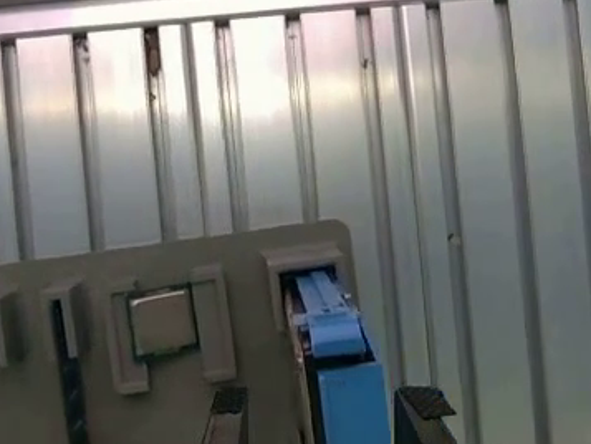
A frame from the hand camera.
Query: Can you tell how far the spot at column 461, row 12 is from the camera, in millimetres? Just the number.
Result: 366
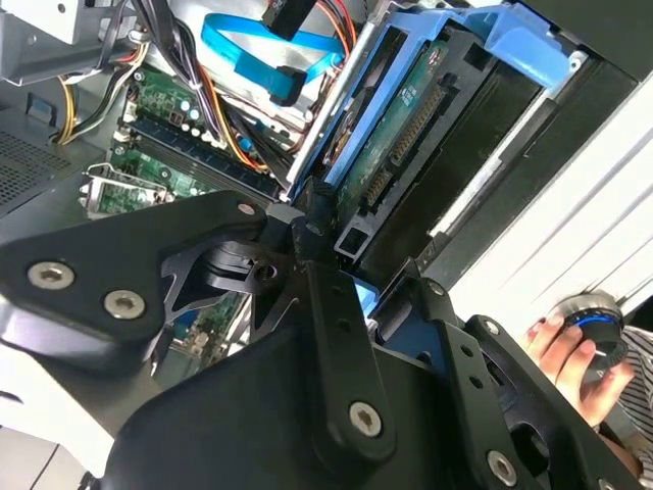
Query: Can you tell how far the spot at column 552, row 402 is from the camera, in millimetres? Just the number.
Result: 98
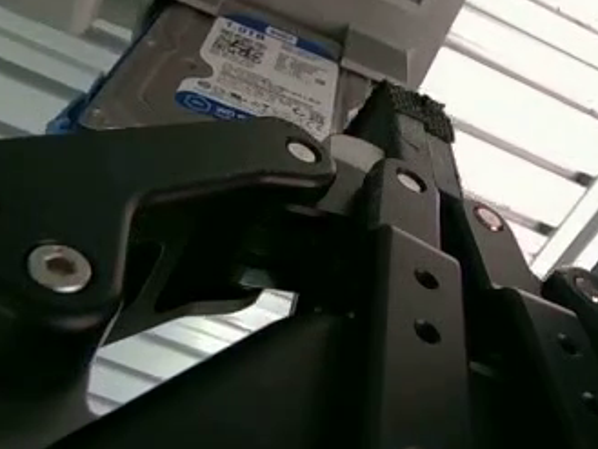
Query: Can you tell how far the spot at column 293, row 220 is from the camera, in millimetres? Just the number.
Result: 113
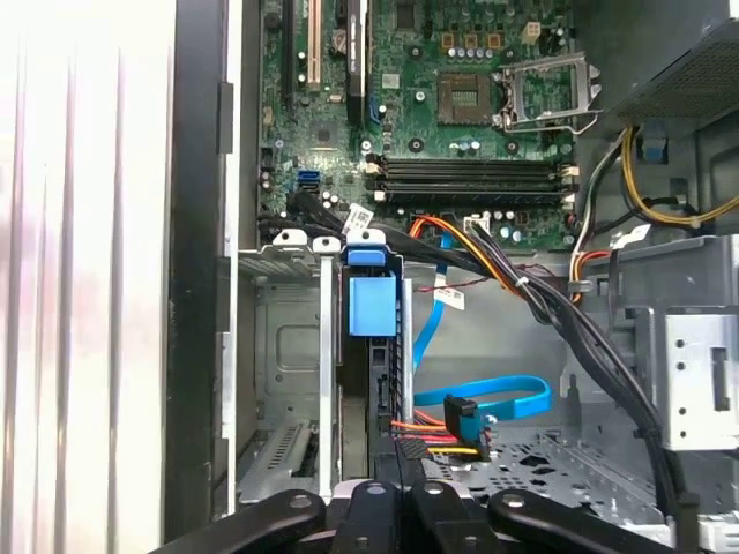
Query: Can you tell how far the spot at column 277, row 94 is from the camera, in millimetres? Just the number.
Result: 351
